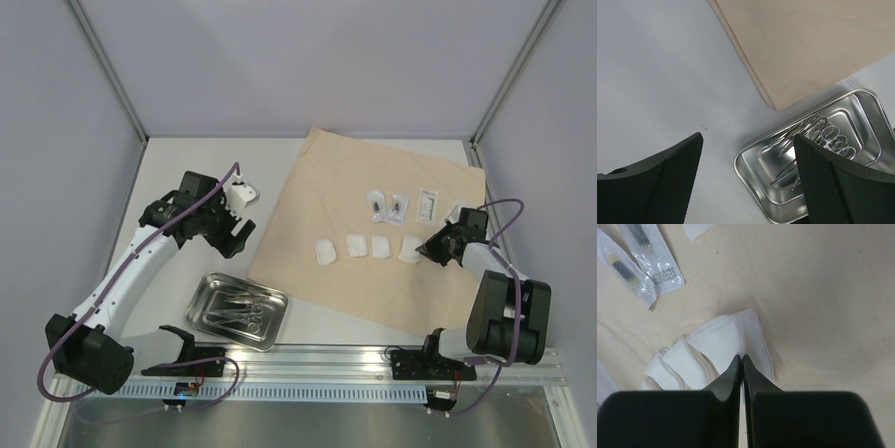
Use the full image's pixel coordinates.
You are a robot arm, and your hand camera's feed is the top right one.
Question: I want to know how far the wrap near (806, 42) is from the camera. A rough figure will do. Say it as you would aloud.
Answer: Twenty-eight centimetres

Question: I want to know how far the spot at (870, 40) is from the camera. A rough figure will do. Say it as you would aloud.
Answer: Twenty-eight centimetres

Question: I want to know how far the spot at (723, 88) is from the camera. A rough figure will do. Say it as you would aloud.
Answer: Thirty centimetres

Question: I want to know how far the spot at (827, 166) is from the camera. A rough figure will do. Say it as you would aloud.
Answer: Nine centimetres

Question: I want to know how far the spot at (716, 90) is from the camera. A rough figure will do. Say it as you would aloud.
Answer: Thirty centimetres

